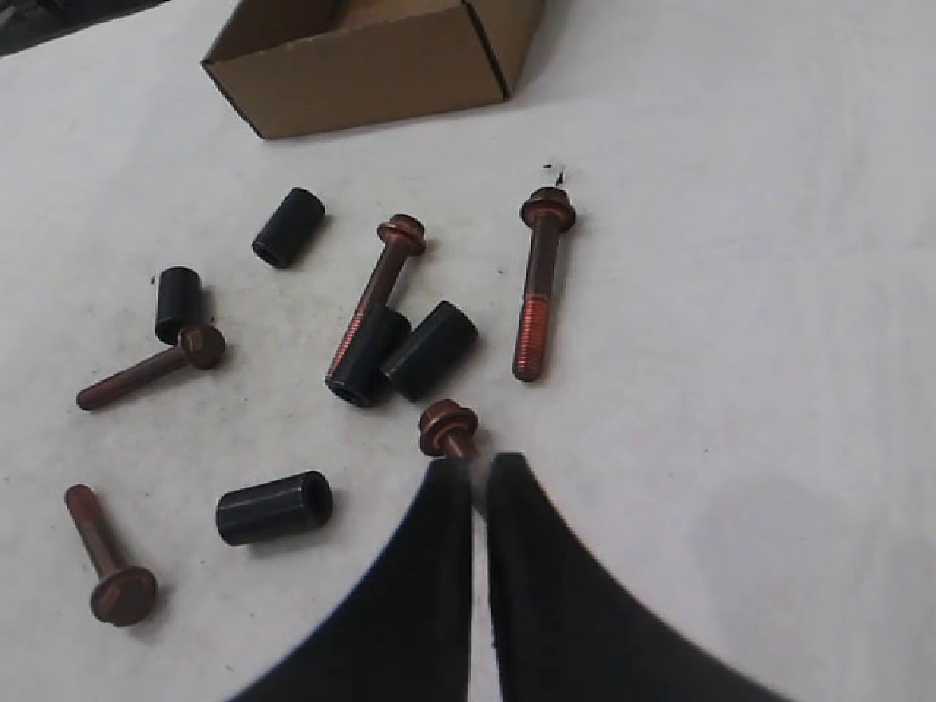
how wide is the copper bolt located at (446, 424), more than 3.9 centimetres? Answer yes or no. no
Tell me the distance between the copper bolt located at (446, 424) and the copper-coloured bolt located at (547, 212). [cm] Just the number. 9.0
